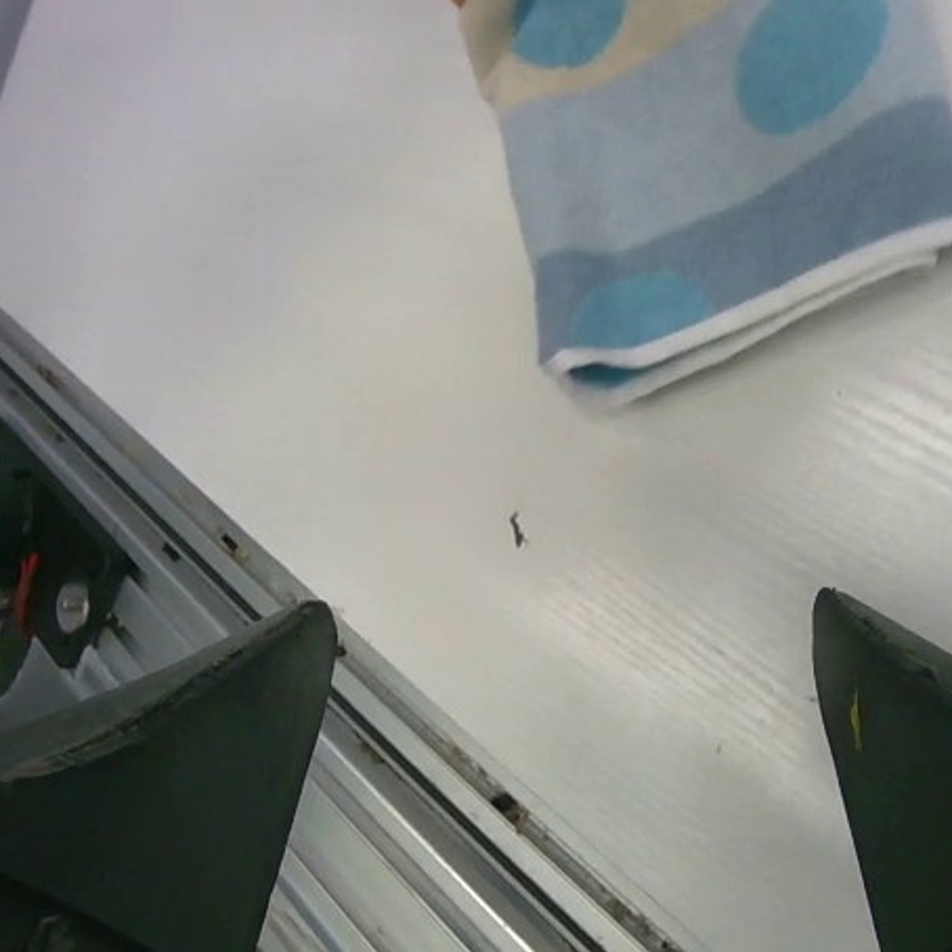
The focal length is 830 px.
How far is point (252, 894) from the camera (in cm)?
11.4
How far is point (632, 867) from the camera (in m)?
0.245
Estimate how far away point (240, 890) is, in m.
0.109
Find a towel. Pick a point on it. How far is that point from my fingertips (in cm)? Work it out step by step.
Where the fingertips would meet: at (570, 616), depth ~ 14.9 cm
Towel: at (732, 170), depth ~ 25.2 cm
Ahead = object depth - fingertip depth = 25.2 - 14.9 = 10.3 cm
Right of the fingertips ~ 4.6 cm
Down from the fingertips ~ -12.2 cm
Distance = sqrt(ahead**2 + right**2 + down**2) = sqrt(10.3**2 + 4.6**2 + (-12.2)**2) = 16.6 cm
